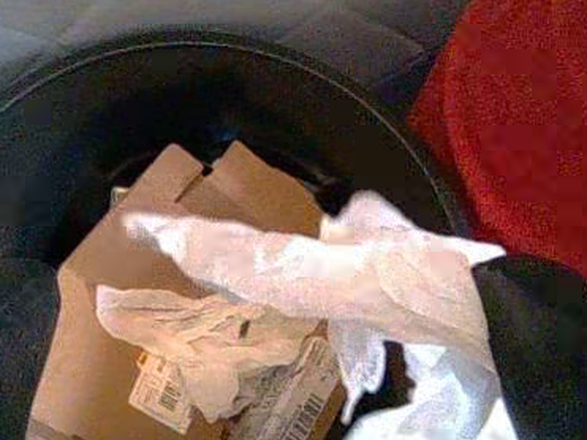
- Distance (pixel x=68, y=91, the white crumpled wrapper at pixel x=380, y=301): 0.256 metres
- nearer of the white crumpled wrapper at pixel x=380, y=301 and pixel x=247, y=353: the white crumpled wrapper at pixel x=380, y=301
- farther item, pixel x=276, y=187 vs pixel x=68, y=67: pixel x=276, y=187
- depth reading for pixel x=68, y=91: 0.315 metres
